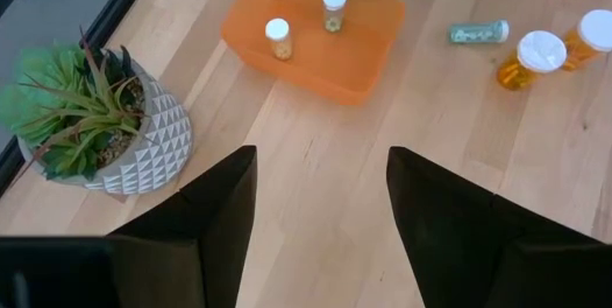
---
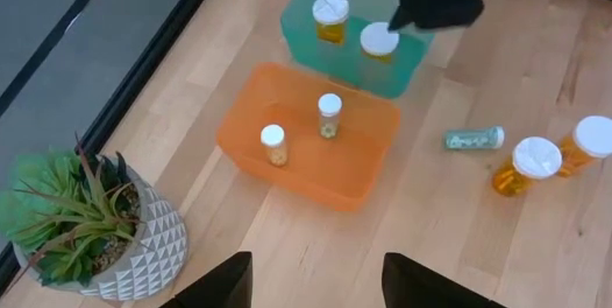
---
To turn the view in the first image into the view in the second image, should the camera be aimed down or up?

up

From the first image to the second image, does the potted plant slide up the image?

no

